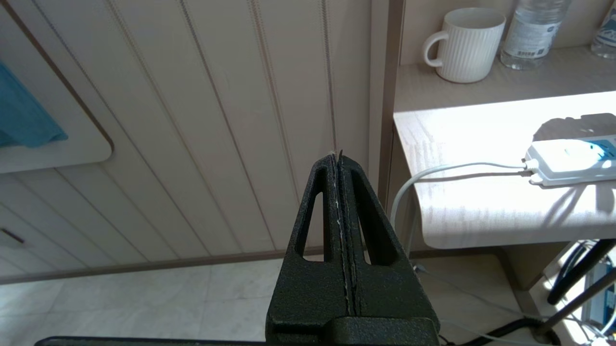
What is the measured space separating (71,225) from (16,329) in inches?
22.68

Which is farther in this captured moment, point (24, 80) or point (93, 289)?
point (93, 289)

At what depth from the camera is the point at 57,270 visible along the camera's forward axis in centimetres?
132.6

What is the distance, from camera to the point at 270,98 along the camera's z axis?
0.76 meters

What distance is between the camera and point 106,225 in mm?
1109

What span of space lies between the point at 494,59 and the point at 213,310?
1152 mm

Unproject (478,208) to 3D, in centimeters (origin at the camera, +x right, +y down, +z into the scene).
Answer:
(21.2, 3.9, 41.3)

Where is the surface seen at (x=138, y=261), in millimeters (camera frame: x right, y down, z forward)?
(-710, 339, 1295)

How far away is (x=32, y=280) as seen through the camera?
1382mm

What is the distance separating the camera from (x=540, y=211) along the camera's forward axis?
1.311ft

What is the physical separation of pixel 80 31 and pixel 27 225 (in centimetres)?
83.3

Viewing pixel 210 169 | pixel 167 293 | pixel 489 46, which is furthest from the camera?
pixel 167 293

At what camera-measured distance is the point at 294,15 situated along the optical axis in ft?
2.03

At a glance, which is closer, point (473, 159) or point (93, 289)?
point (473, 159)

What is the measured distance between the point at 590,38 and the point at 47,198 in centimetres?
145.3

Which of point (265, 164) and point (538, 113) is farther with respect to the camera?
point (265, 164)

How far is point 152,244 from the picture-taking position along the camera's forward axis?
120.6 centimetres

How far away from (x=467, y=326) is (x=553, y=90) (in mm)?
825

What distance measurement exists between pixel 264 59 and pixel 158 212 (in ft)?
2.21

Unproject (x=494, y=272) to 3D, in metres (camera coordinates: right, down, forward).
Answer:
(0.655, 0.342, 1.162)

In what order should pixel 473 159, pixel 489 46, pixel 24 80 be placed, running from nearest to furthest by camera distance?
pixel 473 159
pixel 489 46
pixel 24 80

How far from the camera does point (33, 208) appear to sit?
102.4 cm

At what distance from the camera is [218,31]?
0.64 metres
